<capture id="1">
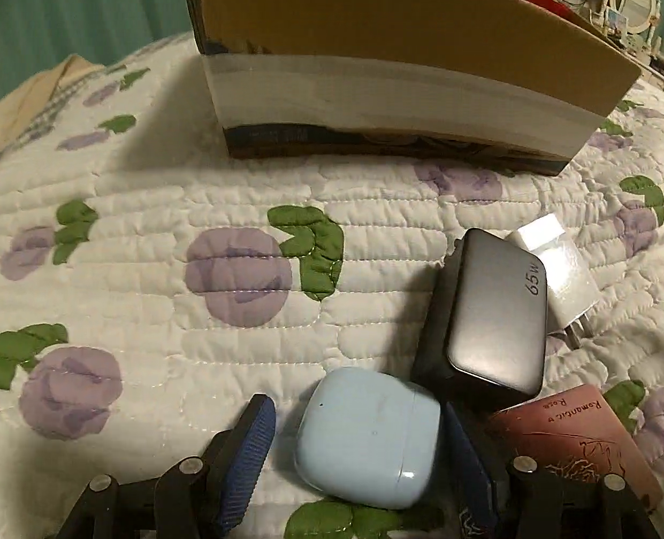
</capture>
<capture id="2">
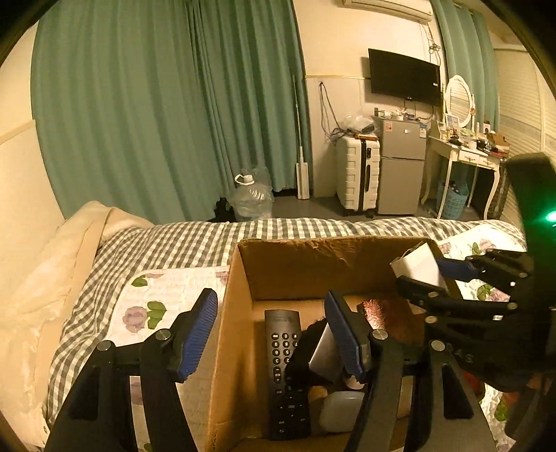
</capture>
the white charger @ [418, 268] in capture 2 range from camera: 14.8 cm
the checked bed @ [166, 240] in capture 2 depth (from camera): 40.0 cm
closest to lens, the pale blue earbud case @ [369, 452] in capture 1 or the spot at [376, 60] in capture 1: the pale blue earbud case @ [369, 452] in capture 1
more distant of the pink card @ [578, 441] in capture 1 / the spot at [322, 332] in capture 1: the spot at [322, 332] in capture 1
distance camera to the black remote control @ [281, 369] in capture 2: 18.9 cm
